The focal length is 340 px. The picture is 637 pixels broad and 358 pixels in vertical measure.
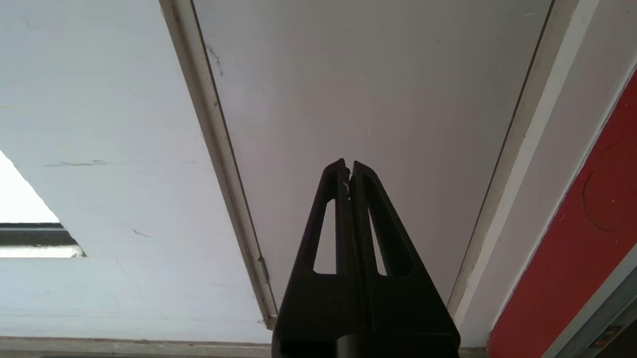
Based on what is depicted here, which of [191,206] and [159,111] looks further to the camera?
[191,206]

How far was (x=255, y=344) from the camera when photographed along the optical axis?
3.627 ft

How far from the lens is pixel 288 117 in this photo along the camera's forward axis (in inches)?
23.36

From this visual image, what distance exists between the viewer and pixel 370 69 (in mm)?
533

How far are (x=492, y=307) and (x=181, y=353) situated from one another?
3.249 ft

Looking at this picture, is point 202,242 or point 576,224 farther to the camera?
point 202,242

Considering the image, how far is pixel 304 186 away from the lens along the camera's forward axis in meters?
0.696

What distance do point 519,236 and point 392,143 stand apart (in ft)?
1.155

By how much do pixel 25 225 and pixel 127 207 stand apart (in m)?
0.419

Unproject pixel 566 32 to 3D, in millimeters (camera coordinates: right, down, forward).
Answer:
(348, -206, 477)

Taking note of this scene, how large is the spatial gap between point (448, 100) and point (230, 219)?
0.484 meters

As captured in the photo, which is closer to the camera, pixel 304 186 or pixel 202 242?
pixel 304 186

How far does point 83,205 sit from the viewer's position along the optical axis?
2.365 ft

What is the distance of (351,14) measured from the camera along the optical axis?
0.483m

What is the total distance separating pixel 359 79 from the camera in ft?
1.783

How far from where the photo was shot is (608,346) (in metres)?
0.623

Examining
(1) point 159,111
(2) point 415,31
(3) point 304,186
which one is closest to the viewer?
(2) point 415,31

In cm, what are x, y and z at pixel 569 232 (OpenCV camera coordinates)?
(45.4, 9.7, 60.8)

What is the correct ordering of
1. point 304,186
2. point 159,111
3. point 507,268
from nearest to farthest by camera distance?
point 159,111 → point 304,186 → point 507,268

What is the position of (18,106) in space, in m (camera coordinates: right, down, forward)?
(-0.507, -0.122, 0.570)

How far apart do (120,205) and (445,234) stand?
2.328 ft

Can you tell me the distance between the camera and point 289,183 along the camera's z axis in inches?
27.23

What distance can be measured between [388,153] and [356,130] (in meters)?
0.077
